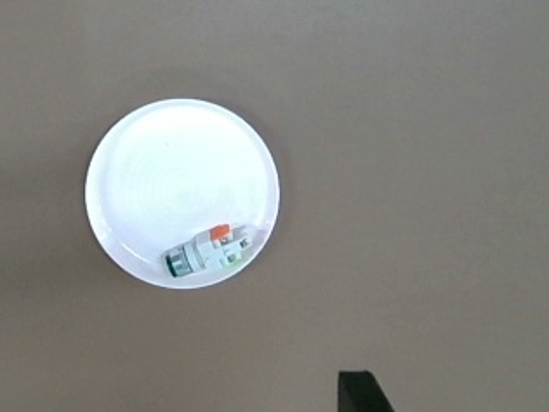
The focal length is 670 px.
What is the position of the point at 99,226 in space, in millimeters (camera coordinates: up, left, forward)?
(-20, 168, 637)

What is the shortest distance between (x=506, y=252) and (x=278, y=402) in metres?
0.272

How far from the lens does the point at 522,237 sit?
0.700m

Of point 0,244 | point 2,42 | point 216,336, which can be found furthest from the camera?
point 216,336

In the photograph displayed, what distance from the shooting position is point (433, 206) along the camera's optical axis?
2.242 feet

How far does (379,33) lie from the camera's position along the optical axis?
0.640m

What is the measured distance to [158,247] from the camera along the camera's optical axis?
659mm

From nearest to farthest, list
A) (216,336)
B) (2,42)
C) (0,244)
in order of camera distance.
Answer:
(2,42) → (0,244) → (216,336)

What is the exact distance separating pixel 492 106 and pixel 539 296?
0.197m

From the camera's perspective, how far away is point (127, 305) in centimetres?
67.4

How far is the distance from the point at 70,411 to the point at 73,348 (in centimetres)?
6.9

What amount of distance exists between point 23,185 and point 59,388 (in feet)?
0.705

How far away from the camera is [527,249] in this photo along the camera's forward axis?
0.703m

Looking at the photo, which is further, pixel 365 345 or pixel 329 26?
pixel 365 345

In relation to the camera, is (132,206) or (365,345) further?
(365,345)

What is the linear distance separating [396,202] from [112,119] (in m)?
0.288

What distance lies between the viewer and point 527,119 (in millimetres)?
673

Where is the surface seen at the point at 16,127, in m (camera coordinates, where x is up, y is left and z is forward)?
(0.075, 0.250, 0.623)

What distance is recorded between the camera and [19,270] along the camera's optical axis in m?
0.655

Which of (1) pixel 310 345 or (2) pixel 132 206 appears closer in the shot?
(2) pixel 132 206

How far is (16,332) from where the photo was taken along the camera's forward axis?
66.9 cm

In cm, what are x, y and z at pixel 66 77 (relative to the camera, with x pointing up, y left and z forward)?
(12.3, 19.8, 61.7)

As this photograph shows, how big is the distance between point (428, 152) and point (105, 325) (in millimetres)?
362
